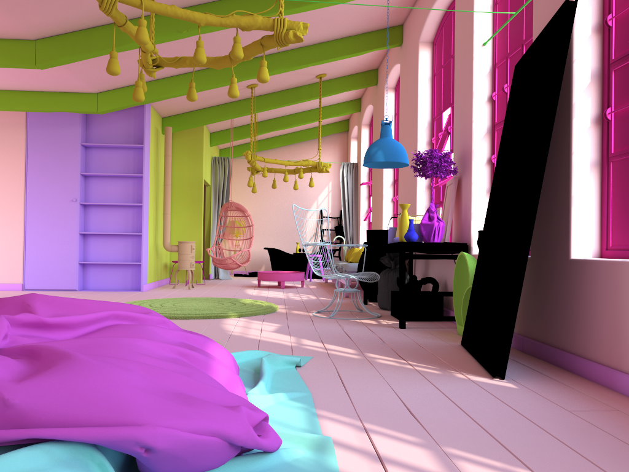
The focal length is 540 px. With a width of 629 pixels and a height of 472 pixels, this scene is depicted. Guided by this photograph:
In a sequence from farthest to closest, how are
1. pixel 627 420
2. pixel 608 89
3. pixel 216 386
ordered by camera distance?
pixel 608 89 → pixel 627 420 → pixel 216 386

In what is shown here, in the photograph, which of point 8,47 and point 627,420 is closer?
point 627,420

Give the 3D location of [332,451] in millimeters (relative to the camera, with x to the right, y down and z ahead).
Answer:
(63, 753, 1962)

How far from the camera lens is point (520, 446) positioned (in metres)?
2.08

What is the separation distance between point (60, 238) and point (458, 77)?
21.1ft

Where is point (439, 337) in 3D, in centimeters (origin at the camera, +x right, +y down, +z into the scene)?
(107, 81, 466)

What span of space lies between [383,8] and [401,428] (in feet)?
21.3

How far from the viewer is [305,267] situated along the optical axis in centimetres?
1304

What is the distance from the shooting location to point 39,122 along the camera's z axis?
8569 millimetres

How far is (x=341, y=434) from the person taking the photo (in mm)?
2188

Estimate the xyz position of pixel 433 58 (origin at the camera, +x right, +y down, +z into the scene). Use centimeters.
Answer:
(159, -245, 728)

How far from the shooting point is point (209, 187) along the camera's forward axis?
40.3 feet

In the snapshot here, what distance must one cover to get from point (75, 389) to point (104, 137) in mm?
8208

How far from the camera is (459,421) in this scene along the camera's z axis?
2375 millimetres

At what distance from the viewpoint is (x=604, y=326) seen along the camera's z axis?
3.07m

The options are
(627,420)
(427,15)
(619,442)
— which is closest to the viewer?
(619,442)

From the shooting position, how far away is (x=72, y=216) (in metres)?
8.59

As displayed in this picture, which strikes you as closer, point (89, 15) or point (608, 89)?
point (608, 89)

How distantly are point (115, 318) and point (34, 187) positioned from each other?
717 cm

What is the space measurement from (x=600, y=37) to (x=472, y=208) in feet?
6.66

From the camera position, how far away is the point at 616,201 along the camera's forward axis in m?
3.33

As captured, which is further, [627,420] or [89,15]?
[89,15]

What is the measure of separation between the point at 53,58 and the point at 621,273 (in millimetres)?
5756
